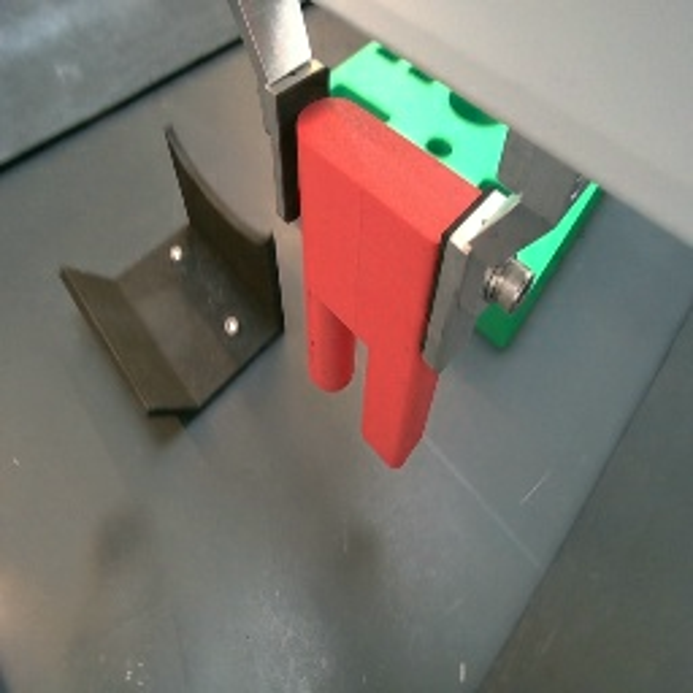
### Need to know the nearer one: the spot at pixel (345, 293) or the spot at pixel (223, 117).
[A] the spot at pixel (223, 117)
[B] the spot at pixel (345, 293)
B

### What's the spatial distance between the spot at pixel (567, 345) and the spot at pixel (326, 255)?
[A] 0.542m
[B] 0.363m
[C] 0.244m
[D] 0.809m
C

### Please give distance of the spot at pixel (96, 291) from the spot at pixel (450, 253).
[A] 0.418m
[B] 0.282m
B

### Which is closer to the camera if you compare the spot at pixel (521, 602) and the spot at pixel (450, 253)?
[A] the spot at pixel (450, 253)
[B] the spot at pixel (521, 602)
A

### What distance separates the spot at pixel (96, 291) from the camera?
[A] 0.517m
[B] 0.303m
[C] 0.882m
B

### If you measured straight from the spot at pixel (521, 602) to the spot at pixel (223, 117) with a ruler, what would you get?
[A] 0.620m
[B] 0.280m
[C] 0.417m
C

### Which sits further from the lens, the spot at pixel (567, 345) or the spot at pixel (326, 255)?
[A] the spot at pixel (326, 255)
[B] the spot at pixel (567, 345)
B

